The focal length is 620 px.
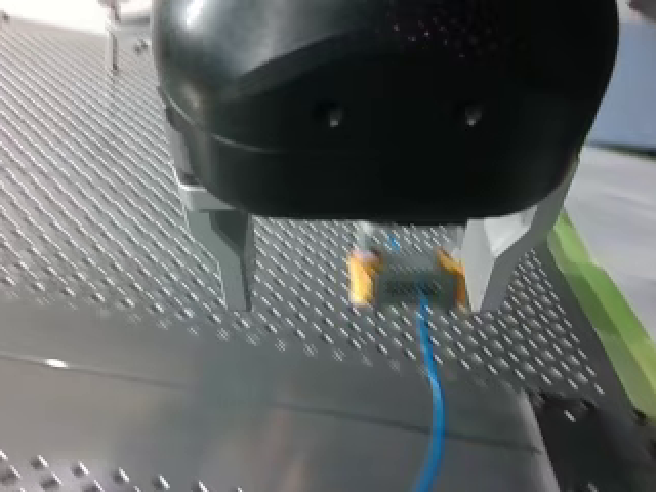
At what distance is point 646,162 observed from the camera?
992 millimetres

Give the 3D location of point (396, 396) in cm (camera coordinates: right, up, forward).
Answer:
(4.4, -9.7, 39.9)

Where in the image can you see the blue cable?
(437, 411)

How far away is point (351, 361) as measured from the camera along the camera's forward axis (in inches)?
16.49

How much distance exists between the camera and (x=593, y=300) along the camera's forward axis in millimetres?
562

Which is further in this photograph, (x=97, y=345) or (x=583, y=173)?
(x=583, y=173)

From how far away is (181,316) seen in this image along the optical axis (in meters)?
0.422

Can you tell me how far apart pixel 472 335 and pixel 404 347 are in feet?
0.209

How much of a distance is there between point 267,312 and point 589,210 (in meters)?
0.489

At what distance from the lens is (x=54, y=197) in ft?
1.710

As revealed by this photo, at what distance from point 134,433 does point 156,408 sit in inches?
0.82

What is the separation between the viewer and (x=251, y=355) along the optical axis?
15.87 inches

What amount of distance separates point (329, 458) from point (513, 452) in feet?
0.386

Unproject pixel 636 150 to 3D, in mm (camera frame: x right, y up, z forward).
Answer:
(504, 155, 1038)

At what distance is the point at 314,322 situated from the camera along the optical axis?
1.469 feet

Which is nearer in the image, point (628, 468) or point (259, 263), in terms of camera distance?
point (628, 468)

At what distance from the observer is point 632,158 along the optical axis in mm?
997

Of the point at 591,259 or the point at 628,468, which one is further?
the point at 591,259
